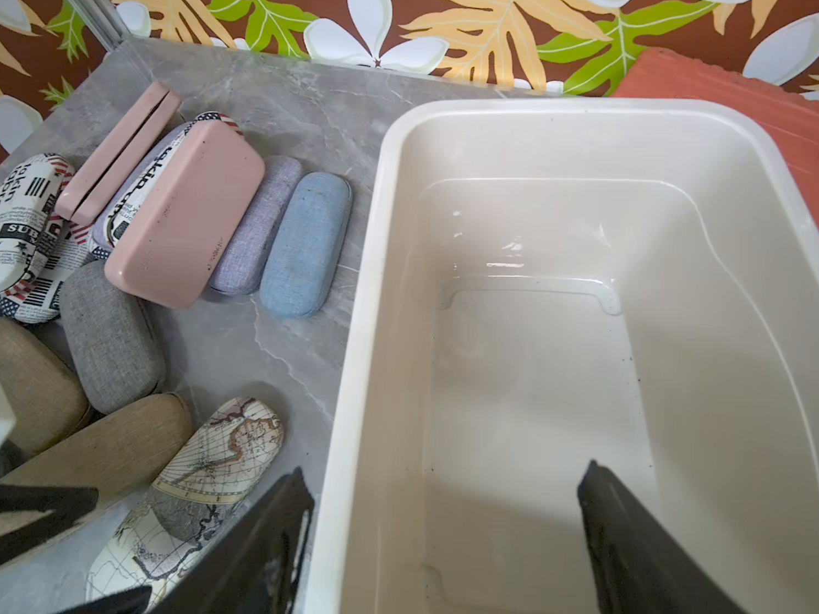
1. Tell me if the pink case at [162, 262] is further right than the fingers.
[1] Yes
[2] No
[2]
2. I need to know whether the cream-white plastic tub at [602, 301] is less than 20 cm from the hand's fingertips.
[1] No
[2] Yes
[1]
3. How far are the tips of the gripper jaws from the light blue case at [305, 251]?
[1] 31.4 cm
[2] 57.9 cm
[1]
4. After a 50 cm push forward along its pointing axis, is the end effector still shy of the pink case at [162, 262]?
[1] No
[2] Yes
[1]
